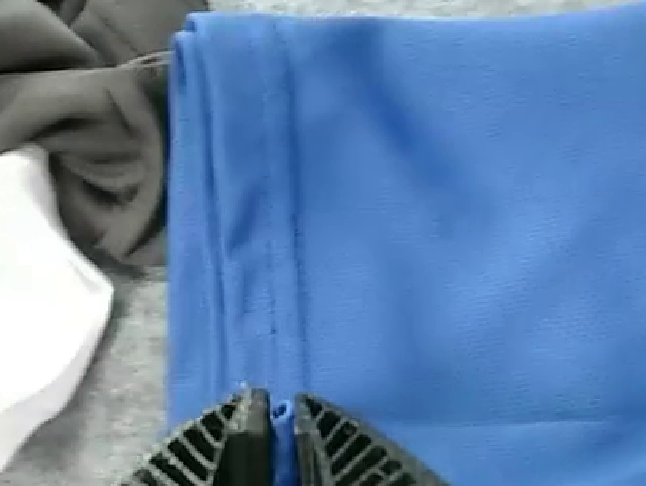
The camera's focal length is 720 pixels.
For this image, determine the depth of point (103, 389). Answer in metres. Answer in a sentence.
The range from the camera to point (103, 389) is 0.182 m.
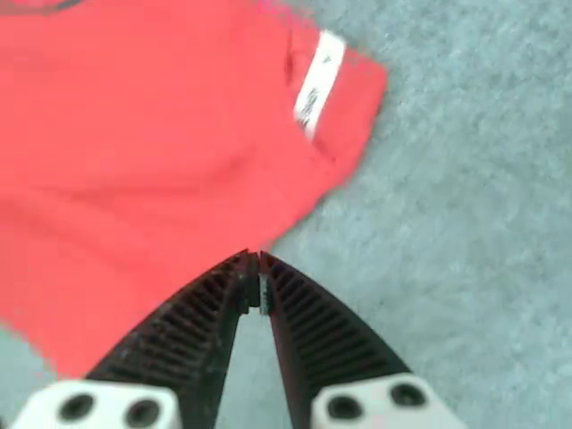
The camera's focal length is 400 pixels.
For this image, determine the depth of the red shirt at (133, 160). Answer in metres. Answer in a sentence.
The range from the camera to the red shirt at (133, 160) is 0.181 m.
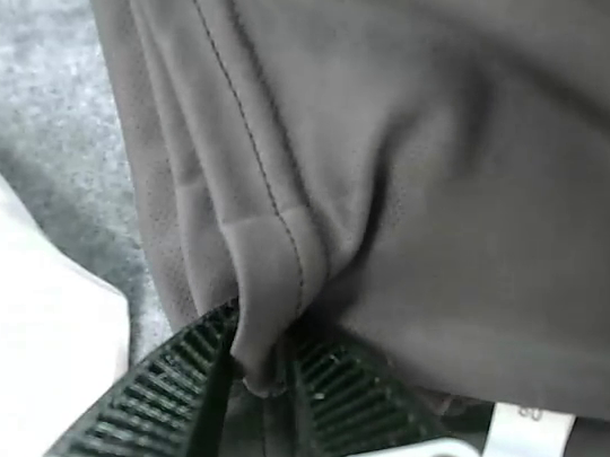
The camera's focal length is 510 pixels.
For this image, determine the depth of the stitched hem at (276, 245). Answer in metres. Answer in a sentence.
The range from the camera to the stitched hem at (276, 245) is 0.105 m.
